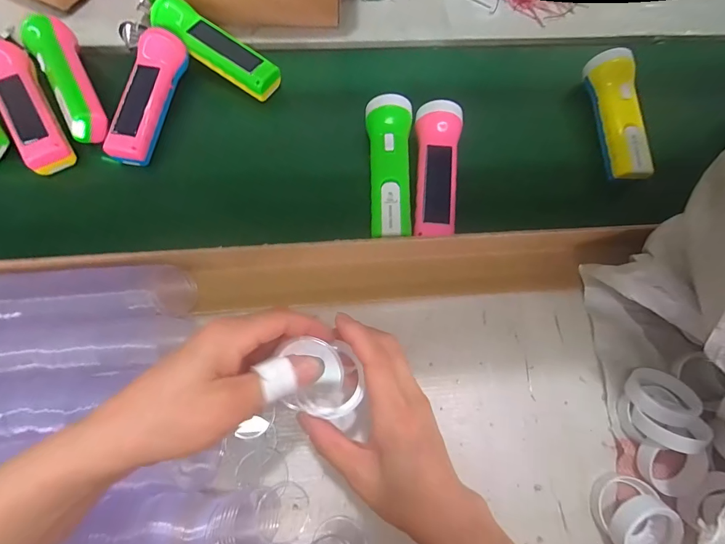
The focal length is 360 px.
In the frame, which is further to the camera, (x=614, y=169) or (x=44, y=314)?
(x=614, y=169)

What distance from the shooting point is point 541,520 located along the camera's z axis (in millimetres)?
319

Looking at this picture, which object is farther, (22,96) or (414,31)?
(414,31)

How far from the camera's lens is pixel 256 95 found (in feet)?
1.434

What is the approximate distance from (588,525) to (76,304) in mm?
481

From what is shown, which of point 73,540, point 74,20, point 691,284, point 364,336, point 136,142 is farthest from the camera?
point 74,20

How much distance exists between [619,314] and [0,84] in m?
0.696

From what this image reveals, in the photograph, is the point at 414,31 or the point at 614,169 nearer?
the point at 614,169

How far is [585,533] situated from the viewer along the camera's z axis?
319mm

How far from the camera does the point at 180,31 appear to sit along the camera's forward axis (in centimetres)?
41.9

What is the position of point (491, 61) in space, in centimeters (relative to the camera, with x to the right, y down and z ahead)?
(17.1, -28.2, 48.6)

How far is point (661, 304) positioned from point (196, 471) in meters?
0.435

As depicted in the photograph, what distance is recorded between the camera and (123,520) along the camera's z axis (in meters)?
0.275

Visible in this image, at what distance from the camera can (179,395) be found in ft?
0.604

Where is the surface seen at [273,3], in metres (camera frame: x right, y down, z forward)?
(-0.110, -0.333, 0.449)

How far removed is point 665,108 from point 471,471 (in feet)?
1.756

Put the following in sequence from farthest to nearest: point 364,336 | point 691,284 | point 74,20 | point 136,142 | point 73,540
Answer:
point 74,20 → point 136,142 → point 691,284 → point 73,540 → point 364,336

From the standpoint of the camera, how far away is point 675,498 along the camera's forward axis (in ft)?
1.065

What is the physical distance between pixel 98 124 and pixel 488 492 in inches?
21.43

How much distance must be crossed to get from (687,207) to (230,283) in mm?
437

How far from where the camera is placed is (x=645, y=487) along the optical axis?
0.318 meters

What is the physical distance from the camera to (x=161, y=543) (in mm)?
267

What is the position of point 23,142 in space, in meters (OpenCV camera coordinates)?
(-0.360, -0.138, 0.383)
